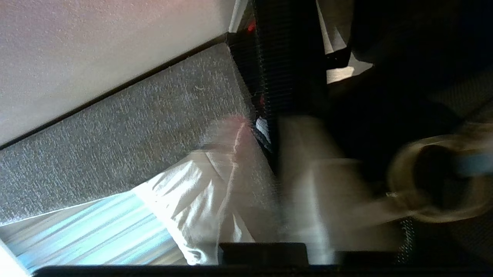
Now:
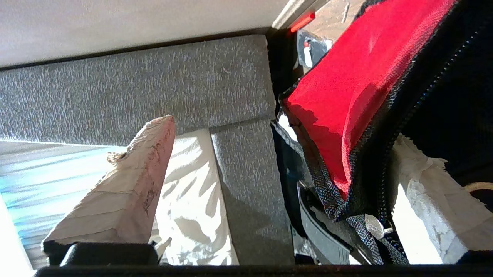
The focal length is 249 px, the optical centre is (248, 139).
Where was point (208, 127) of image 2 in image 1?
[200, 147]
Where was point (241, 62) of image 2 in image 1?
[210, 75]
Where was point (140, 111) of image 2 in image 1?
[129, 153]
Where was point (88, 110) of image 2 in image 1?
[79, 169]
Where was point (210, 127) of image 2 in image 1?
[202, 147]
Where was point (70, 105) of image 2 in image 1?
[61, 169]
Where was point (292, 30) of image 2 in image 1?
[249, 29]
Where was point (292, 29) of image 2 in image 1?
[249, 28]
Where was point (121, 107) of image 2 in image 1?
[111, 155]
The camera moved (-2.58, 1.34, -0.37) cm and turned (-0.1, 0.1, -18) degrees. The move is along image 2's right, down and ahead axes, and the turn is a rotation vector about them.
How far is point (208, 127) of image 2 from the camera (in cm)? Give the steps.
In image 1: (200, 147)
Lens distortion: small
Corrected for the turn = (200, 147) rotated by (0.1, -0.1, 18) degrees = (200, 131)
Shift in x = 200 − 208 = -8 px, too small to triangulate
Depth ≈ 79.6 cm
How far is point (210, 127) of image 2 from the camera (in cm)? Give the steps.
In image 1: (202, 147)
Lens distortion: small
Corrected for the turn = (202, 147) rotated by (0.1, -0.1, 18) degrees = (201, 132)
Shift in x = 201 − 210 = -9 px, too small to triangulate
Depth ≈ 79.0 cm
